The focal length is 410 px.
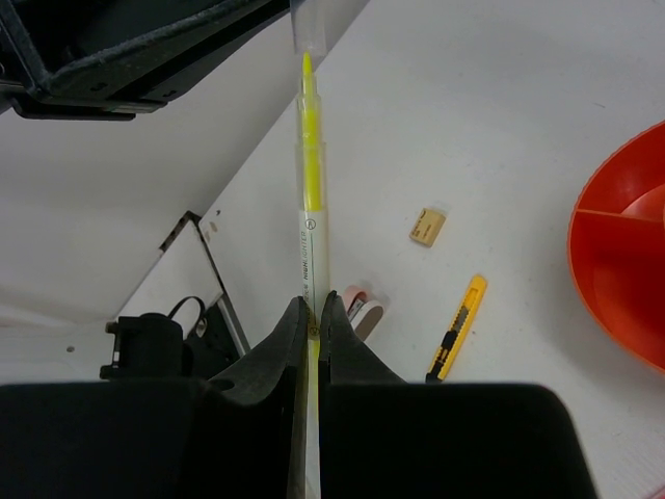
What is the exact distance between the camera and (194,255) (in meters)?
0.661

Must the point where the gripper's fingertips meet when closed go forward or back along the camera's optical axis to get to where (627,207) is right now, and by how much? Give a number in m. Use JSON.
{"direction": "forward", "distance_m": 0.119}

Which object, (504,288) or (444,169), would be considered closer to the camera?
(504,288)

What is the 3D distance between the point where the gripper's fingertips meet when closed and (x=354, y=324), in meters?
0.247

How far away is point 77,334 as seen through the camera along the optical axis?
392 millimetres

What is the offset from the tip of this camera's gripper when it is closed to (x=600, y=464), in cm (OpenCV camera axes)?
(17.5, 11.6, 11.1)

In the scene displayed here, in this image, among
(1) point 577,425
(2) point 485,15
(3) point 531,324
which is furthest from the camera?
(2) point 485,15

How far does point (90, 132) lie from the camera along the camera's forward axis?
0.573 metres

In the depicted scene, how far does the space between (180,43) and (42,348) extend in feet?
1.211

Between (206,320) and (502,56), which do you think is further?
(206,320)

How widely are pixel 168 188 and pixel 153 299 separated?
192 mm

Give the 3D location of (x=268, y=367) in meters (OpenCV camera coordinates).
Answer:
(-0.013, 0.023, 0.084)

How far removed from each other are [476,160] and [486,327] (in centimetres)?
16.1

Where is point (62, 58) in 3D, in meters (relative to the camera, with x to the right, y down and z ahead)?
(-0.079, -0.056, 0.118)

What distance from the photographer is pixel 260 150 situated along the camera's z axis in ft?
2.111

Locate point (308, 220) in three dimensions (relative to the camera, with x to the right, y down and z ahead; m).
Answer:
(-0.008, -0.010, 0.132)

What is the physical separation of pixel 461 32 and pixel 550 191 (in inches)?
9.26

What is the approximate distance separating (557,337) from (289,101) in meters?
0.538

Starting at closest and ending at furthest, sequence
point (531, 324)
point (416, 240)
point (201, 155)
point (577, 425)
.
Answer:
point (577, 425) → point (531, 324) → point (416, 240) → point (201, 155)

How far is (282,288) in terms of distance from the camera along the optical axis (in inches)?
19.94

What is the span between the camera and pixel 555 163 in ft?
1.126

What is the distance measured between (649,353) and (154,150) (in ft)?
2.102

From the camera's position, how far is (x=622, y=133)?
12.47 inches

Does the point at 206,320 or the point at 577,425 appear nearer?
the point at 577,425

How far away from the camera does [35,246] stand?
0.636m

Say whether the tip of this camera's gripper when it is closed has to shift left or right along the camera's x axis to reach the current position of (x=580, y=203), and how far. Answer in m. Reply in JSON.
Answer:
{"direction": "right", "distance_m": 0.144}

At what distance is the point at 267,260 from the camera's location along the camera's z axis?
1.779 ft
